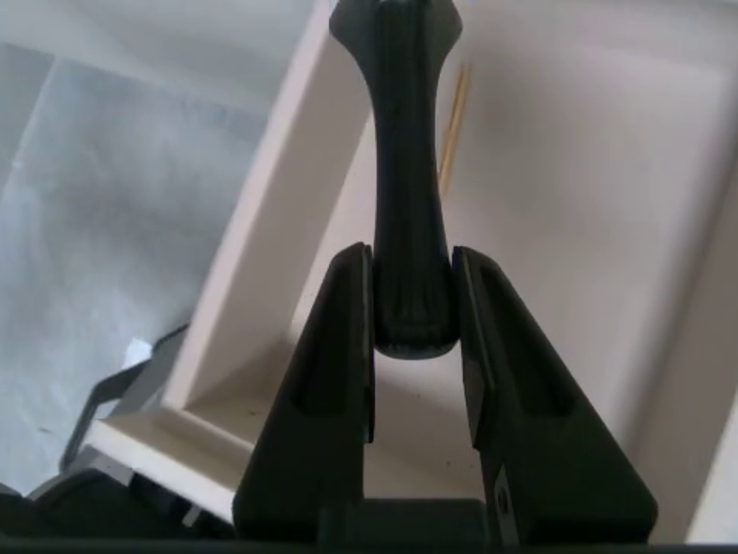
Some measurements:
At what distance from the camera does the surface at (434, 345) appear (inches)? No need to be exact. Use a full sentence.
As far as I can tell, the surface at (434, 345) is 5 inches from the camera.

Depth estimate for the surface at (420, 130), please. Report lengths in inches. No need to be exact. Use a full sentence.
From the lens, the surface at (420, 130) is about 6 inches away.

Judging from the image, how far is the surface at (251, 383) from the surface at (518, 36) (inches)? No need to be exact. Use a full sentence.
Measured point to point, the surface at (251, 383) and the surface at (518, 36) are 16 inches apart.

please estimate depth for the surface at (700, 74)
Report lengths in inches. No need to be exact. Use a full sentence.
In this image, the depth of the surface at (700, 74) is roughly 16 inches.

